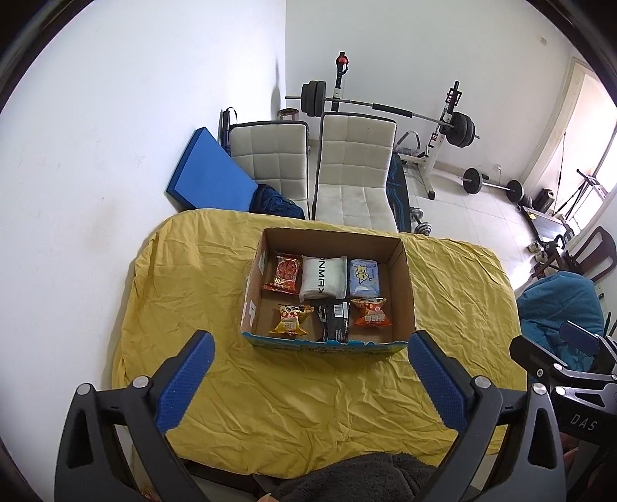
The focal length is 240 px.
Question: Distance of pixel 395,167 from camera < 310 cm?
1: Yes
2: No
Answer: 1

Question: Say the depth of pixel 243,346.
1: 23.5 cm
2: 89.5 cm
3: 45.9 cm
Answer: 3

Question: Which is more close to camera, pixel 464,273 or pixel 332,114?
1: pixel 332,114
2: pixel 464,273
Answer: 2

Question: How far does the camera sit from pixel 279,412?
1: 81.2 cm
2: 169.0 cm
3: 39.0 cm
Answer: 3

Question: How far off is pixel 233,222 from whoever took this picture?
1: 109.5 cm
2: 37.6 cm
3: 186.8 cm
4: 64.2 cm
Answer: 4

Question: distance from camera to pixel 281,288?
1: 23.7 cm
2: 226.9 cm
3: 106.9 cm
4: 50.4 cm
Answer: 4

